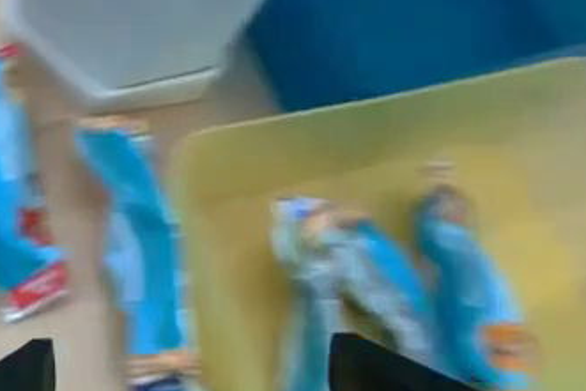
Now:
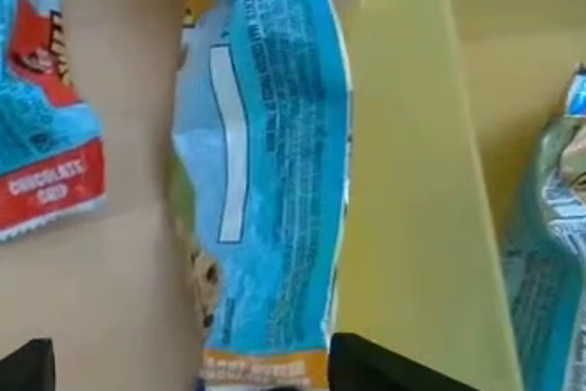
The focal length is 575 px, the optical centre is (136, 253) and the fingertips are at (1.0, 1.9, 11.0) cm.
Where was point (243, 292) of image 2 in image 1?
[143, 325]
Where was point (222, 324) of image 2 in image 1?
[136, 343]
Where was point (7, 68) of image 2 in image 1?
[17, 233]
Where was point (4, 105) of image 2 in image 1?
[17, 249]
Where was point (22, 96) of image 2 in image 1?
[24, 245]
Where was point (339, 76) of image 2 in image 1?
[167, 218]
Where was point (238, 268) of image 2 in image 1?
[140, 314]
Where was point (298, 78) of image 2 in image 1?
[151, 222]
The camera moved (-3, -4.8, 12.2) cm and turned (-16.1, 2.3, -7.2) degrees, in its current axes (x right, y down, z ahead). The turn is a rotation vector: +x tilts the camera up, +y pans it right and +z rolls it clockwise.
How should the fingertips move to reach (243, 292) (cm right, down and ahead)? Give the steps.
Match in image 1: (143, 325)
Lens distortion: small
Corrected for the turn = (143, 325) rotated by (16.1, -2.3, 7.2) degrees = (121, 162)
Parallax in y = 162 − 292 = -130 px
Pixels from centre = 162 − 253 = -91 px
Depth = (focal length × move down − pixels from centre × move ahead) / parallax = (575 × (-4.8) − (-91) × 12.2) / (-130) = (-2760 − (-1110.2)) / (-130) = -1649.8 / (-130) = 12.7 cm
Right of the camera = (x − centre x) × depth / focal length = (243 − 136) × 12.7 / 575 = 2.4 cm
Down from the camera = (y − centre y) × depth / focal length = (292 − 253) × 12.7 / 575 = 0.9 cm
Offset = (right, down, depth) − fingertips = (2.4, 0.9, 12.7) − (1.0, 1.9, 11.0) = (1.4, -1.0, 1.7) cm
Would closing now pinch that exact spot? no
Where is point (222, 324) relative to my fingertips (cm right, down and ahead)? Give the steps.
Match in image 1: (136, 343)
Lens distortion: small
Corrected for the turn = (136, 343) rotated by (16.1, -2.3, 7.2) degrees = (112, 179)
Parallax in y = 179 − 324 = -145 px
Pixels from centre = 179 − 253 = -74 px
Depth = (focal length × move down − pixels from centre × move ahead) / parallax = (575 × (-4.8) − (-74) × 12.2) / (-145) = (-2760 − (-902.8)) / (-145) = -1857.2 / (-145) = 12.8 cm
Right of the camera = (x − centre x) × depth / focal length = (222 − 136) × 12.8 / 575 = 1.9 cm
Down from the camera = (y − centre y) × depth / focal length = (324 − 253) × 12.8 / 575 = 1.6 cm
Offset = (right, down, depth) − fingertips = (1.9, 1.6, 12.8) − (1.0, 1.9, 11.0) = (0.9, -0.3, 1.8) cm
Would closing now pinch that exact spot? no
